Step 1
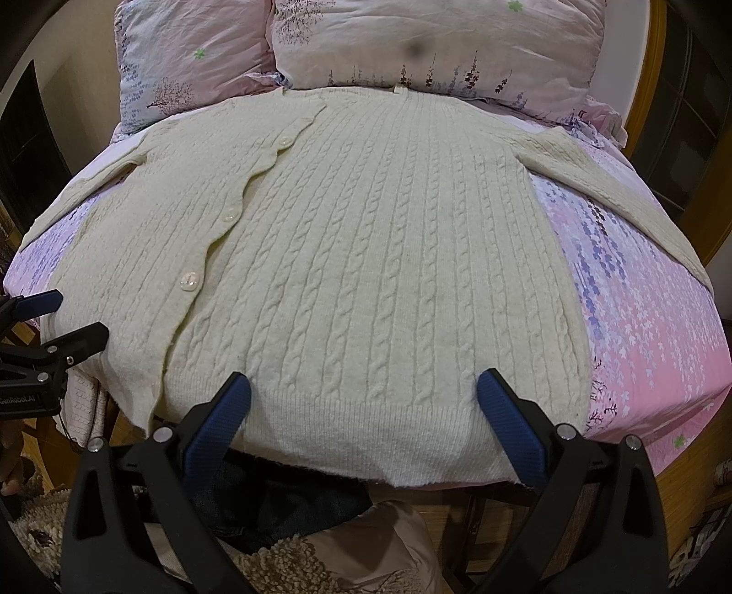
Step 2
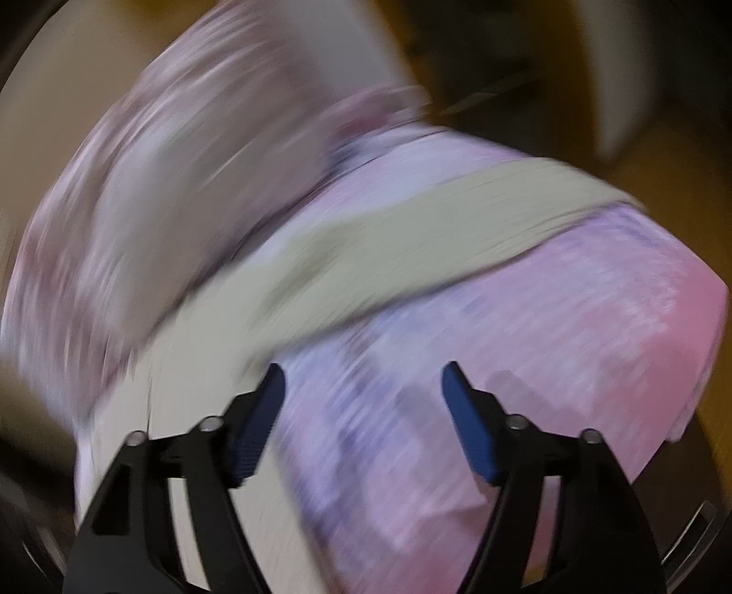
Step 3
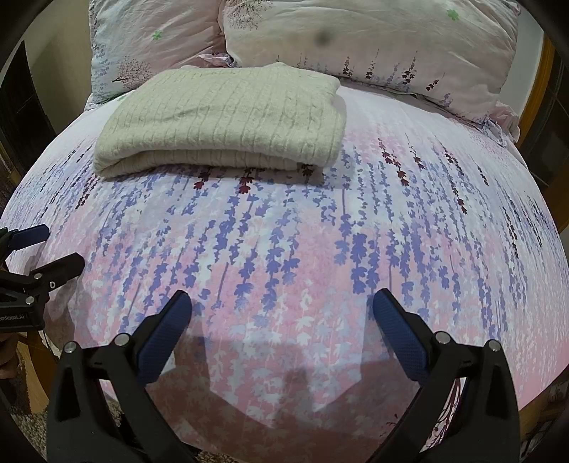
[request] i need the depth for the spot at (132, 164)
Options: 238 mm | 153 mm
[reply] 153 mm
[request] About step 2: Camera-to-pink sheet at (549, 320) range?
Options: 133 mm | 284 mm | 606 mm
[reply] 133 mm
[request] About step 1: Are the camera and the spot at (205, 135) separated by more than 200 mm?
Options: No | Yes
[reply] Yes
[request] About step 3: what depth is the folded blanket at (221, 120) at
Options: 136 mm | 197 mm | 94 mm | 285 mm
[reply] 136 mm
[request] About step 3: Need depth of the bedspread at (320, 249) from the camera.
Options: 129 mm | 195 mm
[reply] 129 mm
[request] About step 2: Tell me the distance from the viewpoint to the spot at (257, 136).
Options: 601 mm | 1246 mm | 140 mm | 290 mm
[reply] 290 mm
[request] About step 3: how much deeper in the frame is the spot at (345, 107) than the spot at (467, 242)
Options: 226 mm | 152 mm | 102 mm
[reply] 102 mm
